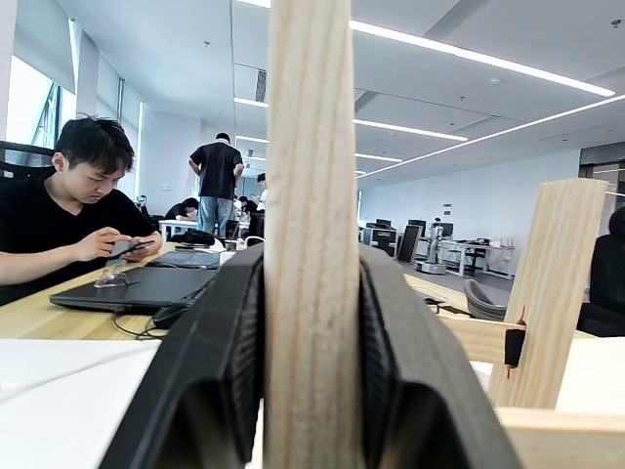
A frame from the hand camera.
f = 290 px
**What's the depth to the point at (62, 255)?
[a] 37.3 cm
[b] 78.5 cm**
b

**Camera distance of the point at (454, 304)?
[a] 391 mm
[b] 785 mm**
b

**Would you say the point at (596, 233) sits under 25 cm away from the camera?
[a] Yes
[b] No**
a

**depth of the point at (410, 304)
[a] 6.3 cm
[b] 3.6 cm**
a

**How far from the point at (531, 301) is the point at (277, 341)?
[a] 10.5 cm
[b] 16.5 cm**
b

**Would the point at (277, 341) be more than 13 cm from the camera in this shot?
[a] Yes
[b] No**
b

